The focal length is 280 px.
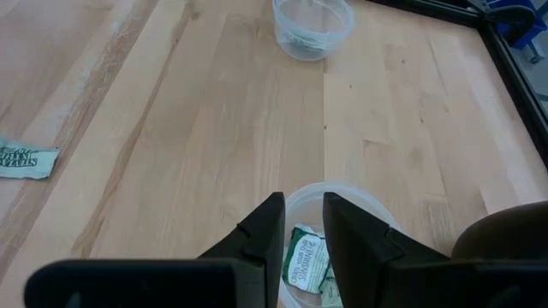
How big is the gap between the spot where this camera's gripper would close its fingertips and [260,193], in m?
0.155

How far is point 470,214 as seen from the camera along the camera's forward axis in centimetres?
29.6

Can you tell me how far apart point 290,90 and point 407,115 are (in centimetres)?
15.4

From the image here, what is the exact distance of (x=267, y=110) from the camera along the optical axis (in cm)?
31.5

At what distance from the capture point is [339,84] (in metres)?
0.362

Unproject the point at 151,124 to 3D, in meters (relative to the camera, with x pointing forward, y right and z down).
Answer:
(0.276, -0.125, -0.031)

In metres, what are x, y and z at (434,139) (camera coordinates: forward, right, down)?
(0.343, 0.196, -0.020)

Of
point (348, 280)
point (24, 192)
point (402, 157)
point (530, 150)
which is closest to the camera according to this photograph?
point (348, 280)

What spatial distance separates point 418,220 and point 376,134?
0.347ft

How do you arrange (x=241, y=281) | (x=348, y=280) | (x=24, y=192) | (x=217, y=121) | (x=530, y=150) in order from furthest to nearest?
(x=530, y=150)
(x=217, y=121)
(x=24, y=192)
(x=348, y=280)
(x=241, y=281)

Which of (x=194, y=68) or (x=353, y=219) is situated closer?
(x=353, y=219)

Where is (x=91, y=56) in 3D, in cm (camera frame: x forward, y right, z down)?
(30.6, -20.6, -11.1)

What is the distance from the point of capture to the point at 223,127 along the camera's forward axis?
0.291 meters

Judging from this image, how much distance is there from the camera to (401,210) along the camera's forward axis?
28.1cm

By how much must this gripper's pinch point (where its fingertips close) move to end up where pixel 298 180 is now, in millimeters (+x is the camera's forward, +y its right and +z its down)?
(167, 11, 7)

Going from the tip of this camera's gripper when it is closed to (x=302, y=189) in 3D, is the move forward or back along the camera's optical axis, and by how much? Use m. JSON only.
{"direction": "forward", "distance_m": 0.106}

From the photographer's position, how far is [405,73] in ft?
1.321

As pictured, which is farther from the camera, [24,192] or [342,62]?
[342,62]

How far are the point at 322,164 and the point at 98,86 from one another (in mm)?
247

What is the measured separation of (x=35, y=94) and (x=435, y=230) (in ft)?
1.370

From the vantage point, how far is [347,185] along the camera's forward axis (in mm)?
285

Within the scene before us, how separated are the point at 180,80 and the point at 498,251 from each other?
1.086 feet

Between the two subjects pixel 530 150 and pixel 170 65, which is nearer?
pixel 170 65

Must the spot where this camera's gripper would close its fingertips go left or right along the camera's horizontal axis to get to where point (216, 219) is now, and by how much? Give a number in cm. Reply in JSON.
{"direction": "left", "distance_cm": 6.3}

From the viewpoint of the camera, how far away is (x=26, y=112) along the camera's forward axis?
0.257m

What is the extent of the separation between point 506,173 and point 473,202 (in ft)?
0.258

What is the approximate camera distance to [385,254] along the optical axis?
61mm
